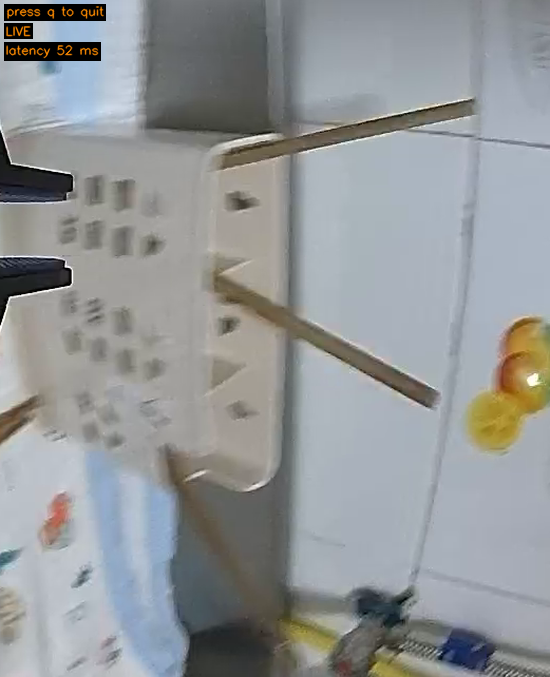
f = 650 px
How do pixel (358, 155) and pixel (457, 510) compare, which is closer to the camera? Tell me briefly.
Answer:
Pixel (358, 155), it seems.
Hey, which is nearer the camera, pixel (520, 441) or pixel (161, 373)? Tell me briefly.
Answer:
Pixel (161, 373) is the nearer one.
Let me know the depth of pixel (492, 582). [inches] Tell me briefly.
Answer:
That's 18.1 inches.
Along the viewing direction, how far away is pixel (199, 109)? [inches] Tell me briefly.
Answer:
Roughly 14.6 inches from the viewpoint.
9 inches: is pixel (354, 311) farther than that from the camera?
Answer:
Yep.
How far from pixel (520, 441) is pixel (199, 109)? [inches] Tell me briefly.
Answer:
They're about 11.5 inches apart.
